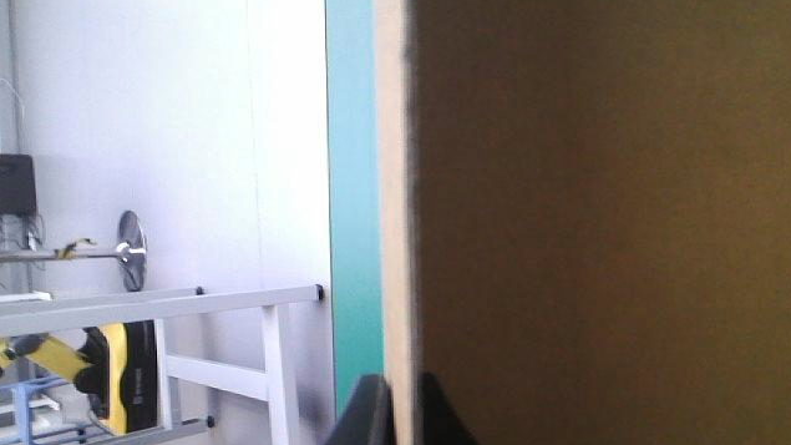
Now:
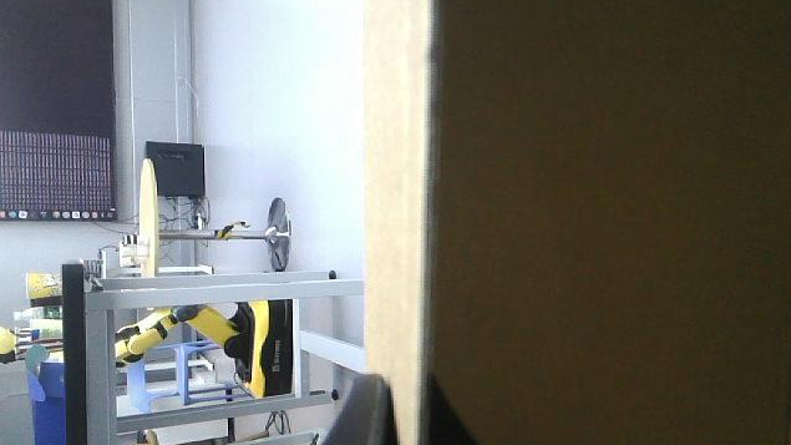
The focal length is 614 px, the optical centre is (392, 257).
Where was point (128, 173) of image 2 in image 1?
out of view
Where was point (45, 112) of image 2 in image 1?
out of view
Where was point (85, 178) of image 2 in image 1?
out of view
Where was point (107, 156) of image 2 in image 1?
out of view
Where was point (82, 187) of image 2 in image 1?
out of view
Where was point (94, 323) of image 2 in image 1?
out of view
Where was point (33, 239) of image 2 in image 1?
out of view
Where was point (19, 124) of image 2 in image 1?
out of view
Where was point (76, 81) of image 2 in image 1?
out of view
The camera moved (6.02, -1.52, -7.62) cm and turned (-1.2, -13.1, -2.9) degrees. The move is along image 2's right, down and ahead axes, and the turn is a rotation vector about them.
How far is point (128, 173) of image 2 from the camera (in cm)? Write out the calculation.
Match in image 1: out of view, so can't triangulate
Depth by eye ≈ 417.9 cm
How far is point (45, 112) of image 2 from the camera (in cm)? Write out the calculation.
Match in image 1: out of view, so can't triangulate
Depth by eye ≈ 394.5 cm
